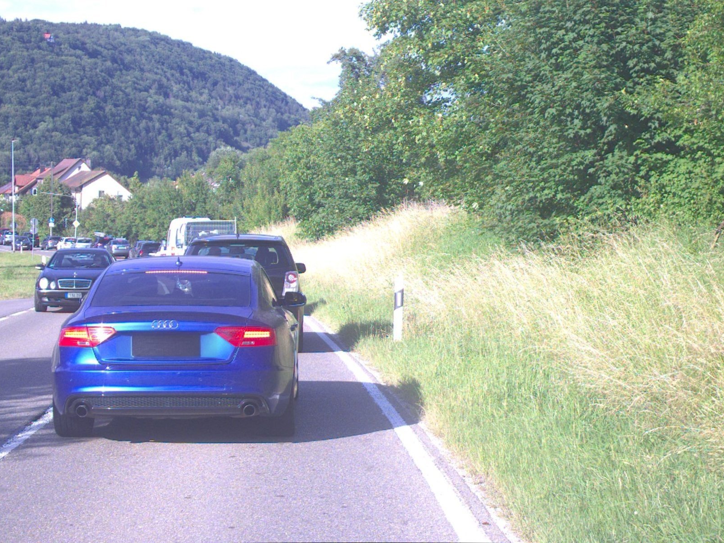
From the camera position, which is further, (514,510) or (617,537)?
(514,510)

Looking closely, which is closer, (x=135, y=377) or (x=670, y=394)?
(x=135, y=377)

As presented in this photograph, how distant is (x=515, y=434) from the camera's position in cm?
1073

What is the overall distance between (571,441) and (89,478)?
320 cm

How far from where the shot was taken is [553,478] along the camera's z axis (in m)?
9.18

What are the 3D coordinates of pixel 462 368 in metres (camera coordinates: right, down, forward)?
(1.02, 0.97, 15.71)

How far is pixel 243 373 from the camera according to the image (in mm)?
10857

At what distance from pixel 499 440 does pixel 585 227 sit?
732 inches

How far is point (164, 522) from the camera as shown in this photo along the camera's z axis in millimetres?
8375

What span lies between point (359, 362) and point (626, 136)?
10309 millimetres

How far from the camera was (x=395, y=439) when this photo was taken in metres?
11.9

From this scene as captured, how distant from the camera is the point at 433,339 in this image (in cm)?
2069

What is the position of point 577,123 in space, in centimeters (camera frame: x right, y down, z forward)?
(424, -290, 3055)

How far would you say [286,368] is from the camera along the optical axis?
11024 mm

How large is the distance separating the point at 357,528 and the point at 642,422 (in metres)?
4.06

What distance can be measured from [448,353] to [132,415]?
7252 millimetres

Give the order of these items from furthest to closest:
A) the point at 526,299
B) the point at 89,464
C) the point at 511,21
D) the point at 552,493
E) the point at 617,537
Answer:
1. the point at 511,21
2. the point at 526,299
3. the point at 89,464
4. the point at 552,493
5. the point at 617,537

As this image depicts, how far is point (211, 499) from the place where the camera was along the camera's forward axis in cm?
910

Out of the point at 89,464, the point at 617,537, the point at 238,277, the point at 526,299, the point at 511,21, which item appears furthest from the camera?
the point at 511,21

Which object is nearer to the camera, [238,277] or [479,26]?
[238,277]

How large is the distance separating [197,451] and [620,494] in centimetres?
400

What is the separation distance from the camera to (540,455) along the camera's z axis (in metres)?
9.95

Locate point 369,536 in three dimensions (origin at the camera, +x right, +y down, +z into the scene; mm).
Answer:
(36, 1357, 7998)
